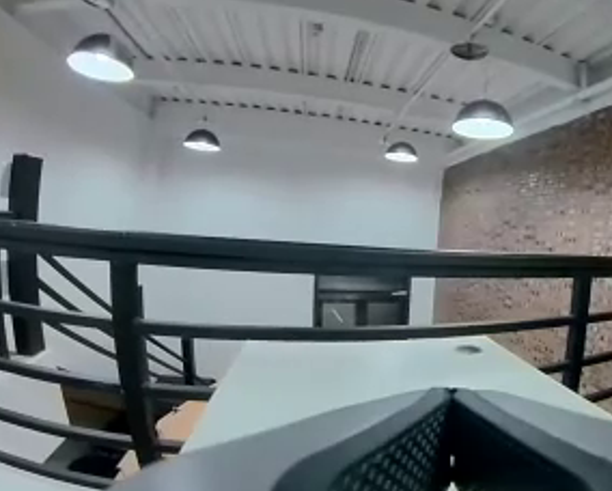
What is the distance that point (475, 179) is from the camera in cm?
477.2

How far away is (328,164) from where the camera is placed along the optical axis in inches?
247.86

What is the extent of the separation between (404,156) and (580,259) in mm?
4350

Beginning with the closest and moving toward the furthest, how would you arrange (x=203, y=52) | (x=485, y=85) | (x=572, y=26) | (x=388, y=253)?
(x=388, y=253) < (x=572, y=26) < (x=485, y=85) < (x=203, y=52)

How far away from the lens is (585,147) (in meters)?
2.300

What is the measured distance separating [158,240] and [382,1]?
8.867 ft

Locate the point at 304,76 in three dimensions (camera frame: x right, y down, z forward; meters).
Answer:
(-0.141, -2.374, 4.475)

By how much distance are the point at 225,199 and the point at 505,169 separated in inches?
194.72

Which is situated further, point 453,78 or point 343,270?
point 453,78

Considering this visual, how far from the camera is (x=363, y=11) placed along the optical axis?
2371 millimetres

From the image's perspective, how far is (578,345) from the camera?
33.79 inches

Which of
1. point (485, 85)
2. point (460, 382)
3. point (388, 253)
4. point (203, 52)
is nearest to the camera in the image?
point (460, 382)

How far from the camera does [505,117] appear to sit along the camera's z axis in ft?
6.747

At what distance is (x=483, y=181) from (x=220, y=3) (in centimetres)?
419.2

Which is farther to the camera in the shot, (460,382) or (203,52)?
(203,52)

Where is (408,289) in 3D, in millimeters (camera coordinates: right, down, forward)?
(2089, 961, 6645)

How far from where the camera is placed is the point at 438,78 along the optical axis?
12.255ft

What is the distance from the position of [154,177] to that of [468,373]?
6.840m

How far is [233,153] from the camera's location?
20.908ft

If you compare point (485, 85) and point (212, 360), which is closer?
point (485, 85)

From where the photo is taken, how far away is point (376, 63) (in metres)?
3.739

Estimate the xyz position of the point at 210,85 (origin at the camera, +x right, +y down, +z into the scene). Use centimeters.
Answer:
(-145.6, -218.0, 456.4)

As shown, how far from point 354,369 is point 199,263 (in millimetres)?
477
